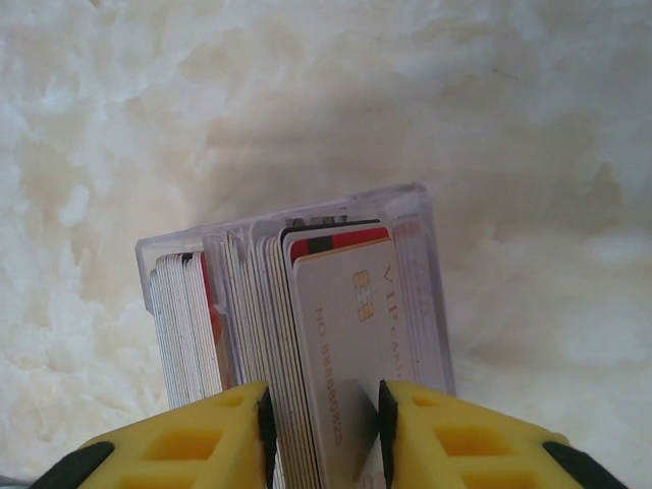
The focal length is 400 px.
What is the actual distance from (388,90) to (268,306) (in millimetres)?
98

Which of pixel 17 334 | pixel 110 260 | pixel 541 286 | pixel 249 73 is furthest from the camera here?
pixel 17 334

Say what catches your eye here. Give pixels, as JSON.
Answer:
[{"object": "clear box", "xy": [173, 245]}]

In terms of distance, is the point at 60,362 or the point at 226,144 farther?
the point at 60,362

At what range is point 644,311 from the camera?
0.415ft

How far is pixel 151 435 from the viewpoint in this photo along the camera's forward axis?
67mm

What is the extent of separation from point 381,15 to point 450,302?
0.11m

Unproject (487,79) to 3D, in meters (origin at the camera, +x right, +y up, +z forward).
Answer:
(0.055, 0.058, 0.136)

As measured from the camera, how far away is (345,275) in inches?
3.86

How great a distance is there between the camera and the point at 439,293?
0.484 feet

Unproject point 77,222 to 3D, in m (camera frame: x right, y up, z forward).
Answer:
(-0.129, 0.014, 0.206)

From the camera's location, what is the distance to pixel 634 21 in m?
0.12

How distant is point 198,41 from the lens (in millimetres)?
173

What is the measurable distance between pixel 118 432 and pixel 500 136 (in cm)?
13.7

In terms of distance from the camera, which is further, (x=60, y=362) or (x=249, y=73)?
(x=60, y=362)

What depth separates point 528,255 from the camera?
13.6 cm

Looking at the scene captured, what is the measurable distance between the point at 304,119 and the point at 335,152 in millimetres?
19

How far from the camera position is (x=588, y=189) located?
0.423 ft
